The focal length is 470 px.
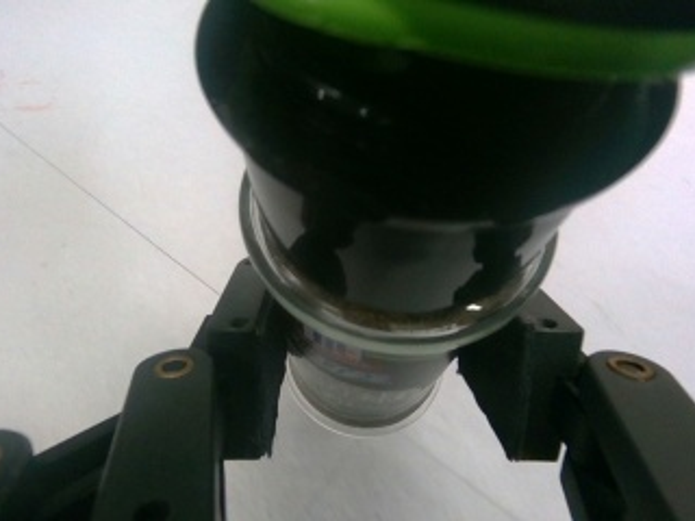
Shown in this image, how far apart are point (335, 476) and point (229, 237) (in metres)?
0.107

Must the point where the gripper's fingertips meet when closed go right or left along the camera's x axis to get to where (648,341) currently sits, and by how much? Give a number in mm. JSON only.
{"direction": "right", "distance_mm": 107}

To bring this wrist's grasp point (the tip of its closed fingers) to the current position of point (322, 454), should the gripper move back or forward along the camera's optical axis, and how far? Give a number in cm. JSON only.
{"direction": "forward", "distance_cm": 4.6}

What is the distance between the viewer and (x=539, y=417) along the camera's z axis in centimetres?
7.1

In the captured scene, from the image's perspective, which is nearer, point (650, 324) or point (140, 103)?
point (650, 324)

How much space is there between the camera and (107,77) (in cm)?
26.5

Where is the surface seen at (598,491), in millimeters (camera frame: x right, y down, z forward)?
(32, 30, 61)

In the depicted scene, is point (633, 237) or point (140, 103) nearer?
point (633, 237)

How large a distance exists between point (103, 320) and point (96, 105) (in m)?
0.135

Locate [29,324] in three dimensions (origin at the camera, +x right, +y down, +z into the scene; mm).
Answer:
(-128, 26, 184)

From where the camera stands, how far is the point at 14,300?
19.0cm

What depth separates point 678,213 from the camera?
0.692ft

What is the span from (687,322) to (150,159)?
9.57 inches

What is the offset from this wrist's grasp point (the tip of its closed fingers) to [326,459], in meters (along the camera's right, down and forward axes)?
(-0.011, 0.060, 0.045)

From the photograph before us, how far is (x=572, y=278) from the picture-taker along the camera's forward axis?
194mm

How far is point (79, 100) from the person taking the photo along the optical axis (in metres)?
0.254

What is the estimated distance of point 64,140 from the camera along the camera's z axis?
0.239 meters

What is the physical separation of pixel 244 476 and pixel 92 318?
0.089 metres

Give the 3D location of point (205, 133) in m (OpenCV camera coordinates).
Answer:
(-0.073, -0.065, 0.240)

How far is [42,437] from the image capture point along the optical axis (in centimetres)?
16.1

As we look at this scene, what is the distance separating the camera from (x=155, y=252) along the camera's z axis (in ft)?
0.661

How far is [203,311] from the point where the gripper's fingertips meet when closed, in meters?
0.097

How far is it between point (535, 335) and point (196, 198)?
182 mm

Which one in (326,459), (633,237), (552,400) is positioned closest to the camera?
(552,400)

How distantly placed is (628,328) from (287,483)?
0.137 meters

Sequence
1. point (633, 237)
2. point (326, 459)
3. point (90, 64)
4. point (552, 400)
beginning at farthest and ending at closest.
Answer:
1. point (90, 64)
2. point (633, 237)
3. point (326, 459)
4. point (552, 400)

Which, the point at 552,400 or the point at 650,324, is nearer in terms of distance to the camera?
the point at 552,400
